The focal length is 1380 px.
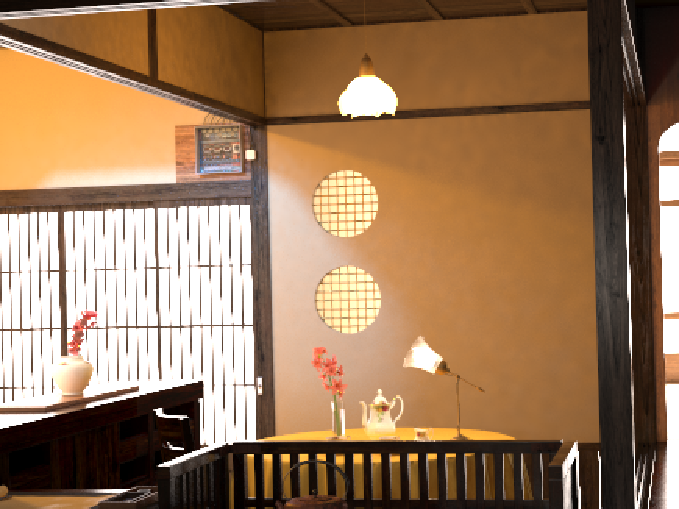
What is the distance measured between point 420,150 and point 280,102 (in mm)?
953

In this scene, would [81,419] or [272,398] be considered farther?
[272,398]

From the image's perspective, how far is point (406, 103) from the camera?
8.53 metres

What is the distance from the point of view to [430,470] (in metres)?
5.86

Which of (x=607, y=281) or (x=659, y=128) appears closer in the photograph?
(x=607, y=281)

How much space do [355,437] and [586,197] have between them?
2414mm

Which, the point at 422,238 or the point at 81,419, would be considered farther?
the point at 422,238

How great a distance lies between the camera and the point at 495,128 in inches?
330

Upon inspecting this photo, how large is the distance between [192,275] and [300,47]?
272 centimetres

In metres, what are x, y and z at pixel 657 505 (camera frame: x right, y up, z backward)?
(1.40, -1.10, -6.01)

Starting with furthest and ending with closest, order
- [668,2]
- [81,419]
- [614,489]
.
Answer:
[668,2] → [81,419] → [614,489]

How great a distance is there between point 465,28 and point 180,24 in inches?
77.8

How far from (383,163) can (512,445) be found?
4.31m

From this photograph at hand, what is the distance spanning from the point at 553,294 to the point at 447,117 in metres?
1.26

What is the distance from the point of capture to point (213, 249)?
1076 cm

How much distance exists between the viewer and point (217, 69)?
787 cm

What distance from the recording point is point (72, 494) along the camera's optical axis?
15.3 ft

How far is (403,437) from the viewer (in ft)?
21.9

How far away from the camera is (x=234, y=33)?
820 centimetres

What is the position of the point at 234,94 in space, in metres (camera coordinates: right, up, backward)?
(-0.61, 0.94, -8.17)

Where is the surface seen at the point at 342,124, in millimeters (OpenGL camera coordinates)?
(21, 811, -8618)

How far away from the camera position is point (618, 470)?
172 inches

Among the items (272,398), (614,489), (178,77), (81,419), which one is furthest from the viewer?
(272,398)
